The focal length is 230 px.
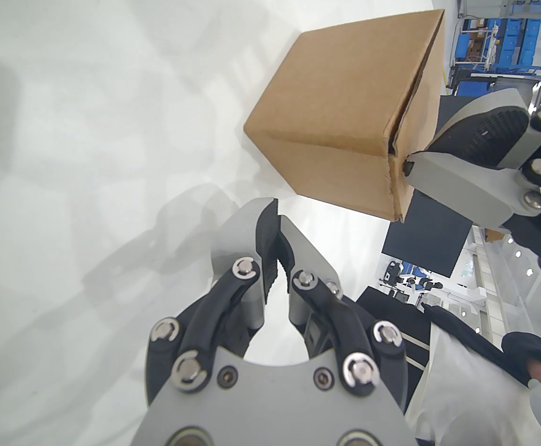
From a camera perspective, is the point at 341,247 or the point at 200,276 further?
the point at 341,247

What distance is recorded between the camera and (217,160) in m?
0.12

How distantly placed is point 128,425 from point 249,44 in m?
0.22

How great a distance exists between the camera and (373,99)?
92mm

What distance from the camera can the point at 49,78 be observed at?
65 millimetres

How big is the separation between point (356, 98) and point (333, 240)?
215mm

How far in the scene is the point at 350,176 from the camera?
116 mm

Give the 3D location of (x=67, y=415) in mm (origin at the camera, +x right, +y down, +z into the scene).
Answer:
(-93, 89, 95)

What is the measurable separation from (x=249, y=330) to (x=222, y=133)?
0.10 m

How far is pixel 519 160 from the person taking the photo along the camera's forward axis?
0.317 feet

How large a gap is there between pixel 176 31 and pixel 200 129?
4.0 centimetres

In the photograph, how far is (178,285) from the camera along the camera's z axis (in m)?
0.13

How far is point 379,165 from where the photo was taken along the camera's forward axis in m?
0.10

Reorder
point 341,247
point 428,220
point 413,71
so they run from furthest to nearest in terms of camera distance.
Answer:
point 428,220 → point 341,247 → point 413,71

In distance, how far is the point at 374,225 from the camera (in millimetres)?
444

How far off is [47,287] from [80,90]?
71mm

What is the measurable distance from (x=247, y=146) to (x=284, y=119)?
0.106ft

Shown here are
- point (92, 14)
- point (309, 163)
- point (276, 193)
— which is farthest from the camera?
point (276, 193)

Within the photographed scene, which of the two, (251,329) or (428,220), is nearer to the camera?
(251,329)

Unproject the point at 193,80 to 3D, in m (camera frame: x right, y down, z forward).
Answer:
(-0.035, -0.065, 0.100)

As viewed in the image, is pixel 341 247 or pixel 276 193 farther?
pixel 341 247

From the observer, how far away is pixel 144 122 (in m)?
0.09

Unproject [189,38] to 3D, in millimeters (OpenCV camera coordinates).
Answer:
(-35, -79, 93)
